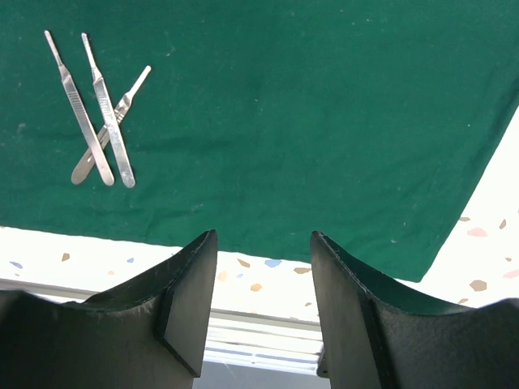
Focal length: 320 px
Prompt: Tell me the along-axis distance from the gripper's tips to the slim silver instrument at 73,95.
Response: 13.8 cm

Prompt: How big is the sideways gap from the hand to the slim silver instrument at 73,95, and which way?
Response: 14.9 cm left

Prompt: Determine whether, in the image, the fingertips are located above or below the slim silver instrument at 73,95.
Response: below

